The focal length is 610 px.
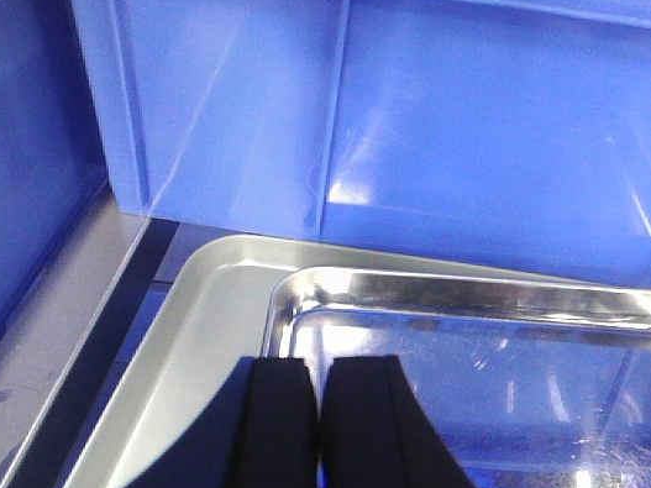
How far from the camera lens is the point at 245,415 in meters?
0.09

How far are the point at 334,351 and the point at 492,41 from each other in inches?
6.62

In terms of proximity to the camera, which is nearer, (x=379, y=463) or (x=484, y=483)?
(x=379, y=463)

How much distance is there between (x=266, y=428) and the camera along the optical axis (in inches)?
3.51

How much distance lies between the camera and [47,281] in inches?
12.49

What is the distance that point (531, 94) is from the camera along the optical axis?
28.4cm

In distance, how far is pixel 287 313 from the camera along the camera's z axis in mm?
329

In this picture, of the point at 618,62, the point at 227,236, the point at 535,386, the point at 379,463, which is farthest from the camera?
the point at 227,236

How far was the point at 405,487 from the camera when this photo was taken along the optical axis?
75 millimetres

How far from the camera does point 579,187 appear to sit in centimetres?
32.0

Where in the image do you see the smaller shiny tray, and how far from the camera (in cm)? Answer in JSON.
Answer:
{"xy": [509, 357], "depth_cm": 32.6}

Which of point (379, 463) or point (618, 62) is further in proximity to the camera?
point (618, 62)

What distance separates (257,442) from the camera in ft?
0.28

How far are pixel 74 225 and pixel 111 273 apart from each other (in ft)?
0.15

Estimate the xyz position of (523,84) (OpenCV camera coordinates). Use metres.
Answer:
(0.090, -0.073, 0.281)

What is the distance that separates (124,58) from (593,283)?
28.4 cm

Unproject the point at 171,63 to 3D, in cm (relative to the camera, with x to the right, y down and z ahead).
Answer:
(-7.5, -8.8, 29.2)

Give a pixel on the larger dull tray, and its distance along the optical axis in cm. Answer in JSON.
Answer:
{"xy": [194, 357], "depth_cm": 30.8}

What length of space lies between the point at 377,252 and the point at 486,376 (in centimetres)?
9.2
